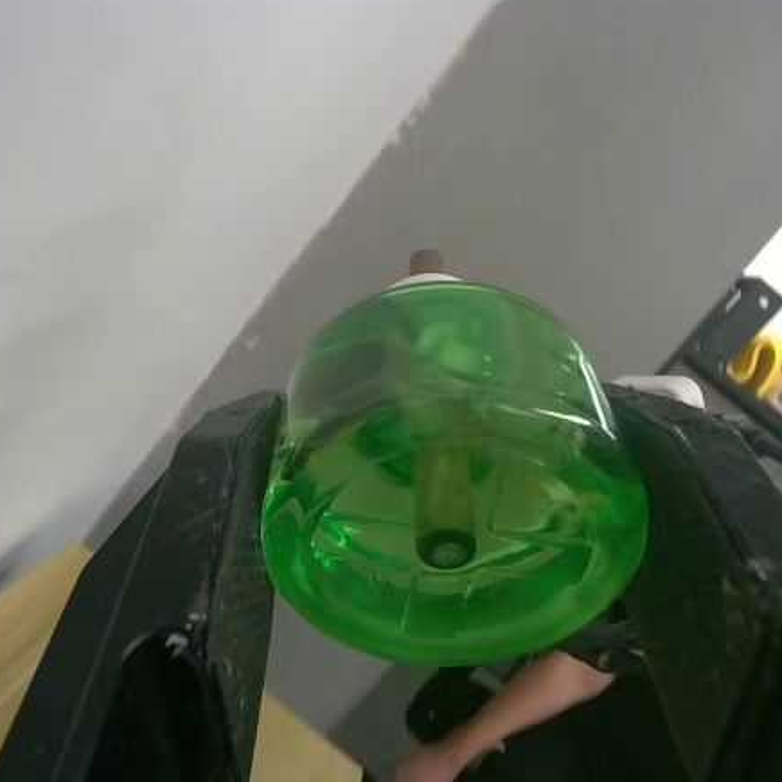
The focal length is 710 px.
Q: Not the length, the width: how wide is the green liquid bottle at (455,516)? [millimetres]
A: 42 millimetres
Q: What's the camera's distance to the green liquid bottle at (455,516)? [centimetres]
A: 8.3 centimetres
